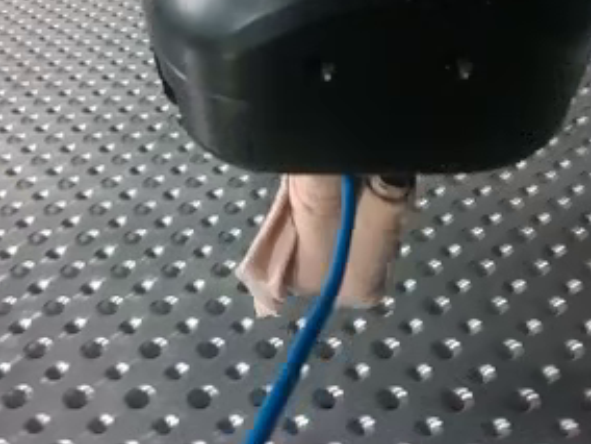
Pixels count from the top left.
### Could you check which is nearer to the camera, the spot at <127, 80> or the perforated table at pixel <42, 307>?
perforated table at pixel <42, 307>

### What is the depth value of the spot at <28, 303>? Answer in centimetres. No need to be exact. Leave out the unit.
24

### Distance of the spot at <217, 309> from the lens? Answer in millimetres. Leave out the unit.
233

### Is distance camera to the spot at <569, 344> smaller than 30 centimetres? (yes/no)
Yes

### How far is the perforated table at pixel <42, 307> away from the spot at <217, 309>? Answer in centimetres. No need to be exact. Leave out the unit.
6

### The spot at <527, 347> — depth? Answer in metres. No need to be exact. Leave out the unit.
0.21

